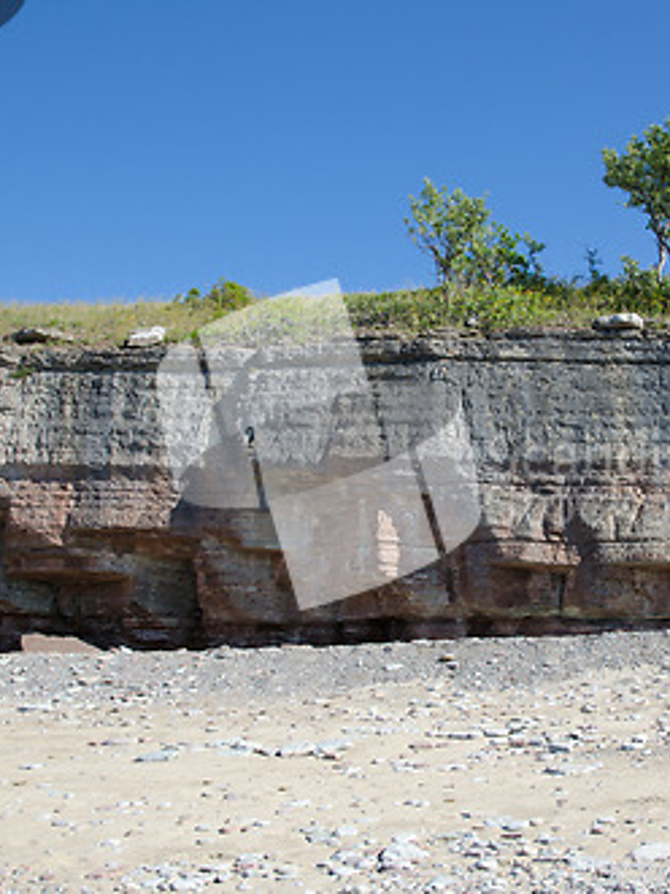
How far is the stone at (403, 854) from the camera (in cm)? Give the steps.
Opposite edges: (378, 854), (428, 854)
Actual span ≈ 30.3 cm
Span in the image = 428 − 378 = 50 px
Focal length ≈ 1160 px
Depth = focal length × actual span ÷ span in the image = 1160 × 30.3 ÷ 50 = 703.0 cm
